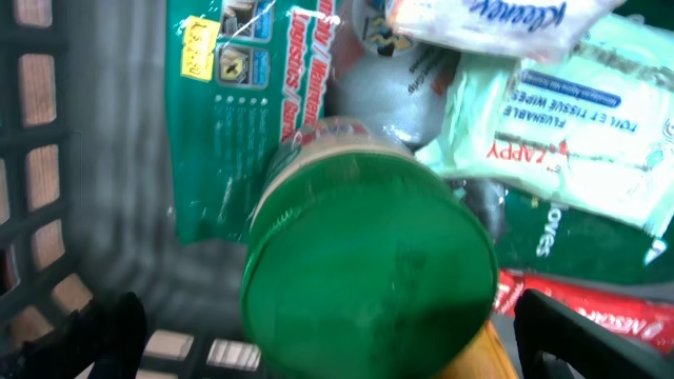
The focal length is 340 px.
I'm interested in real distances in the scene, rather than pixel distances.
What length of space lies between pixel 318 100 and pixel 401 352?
0.328ft

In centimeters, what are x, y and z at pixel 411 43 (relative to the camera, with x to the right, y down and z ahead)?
(2.9, -5.9, 13.6)

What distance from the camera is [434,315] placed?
0.271ft

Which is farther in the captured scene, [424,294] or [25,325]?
[25,325]

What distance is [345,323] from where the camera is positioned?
0.080 m

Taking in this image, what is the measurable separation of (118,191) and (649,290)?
0.971 feet

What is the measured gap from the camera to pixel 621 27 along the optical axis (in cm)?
12.1

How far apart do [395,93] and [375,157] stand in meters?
0.070

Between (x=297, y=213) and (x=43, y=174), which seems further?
(x=43, y=174)

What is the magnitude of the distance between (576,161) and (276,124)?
0.126 m

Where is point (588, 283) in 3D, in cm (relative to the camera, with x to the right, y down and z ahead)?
(14.3, 5.4, 19.4)

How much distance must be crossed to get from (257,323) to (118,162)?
12.5cm

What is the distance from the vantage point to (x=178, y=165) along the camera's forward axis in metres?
0.148

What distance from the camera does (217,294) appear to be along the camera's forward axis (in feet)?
0.615

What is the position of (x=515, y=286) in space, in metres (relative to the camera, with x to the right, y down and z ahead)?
(0.099, 0.054, 0.189)

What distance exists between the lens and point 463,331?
8.5 centimetres

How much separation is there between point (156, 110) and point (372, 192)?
126mm

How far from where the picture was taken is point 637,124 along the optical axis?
0.442 feet

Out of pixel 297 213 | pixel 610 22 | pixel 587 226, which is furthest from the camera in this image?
pixel 587 226

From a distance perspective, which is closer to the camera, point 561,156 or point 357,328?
point 357,328

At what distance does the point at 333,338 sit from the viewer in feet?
0.268

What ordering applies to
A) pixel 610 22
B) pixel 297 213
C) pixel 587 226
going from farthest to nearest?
pixel 587 226 > pixel 610 22 > pixel 297 213

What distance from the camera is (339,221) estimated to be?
0.072 metres
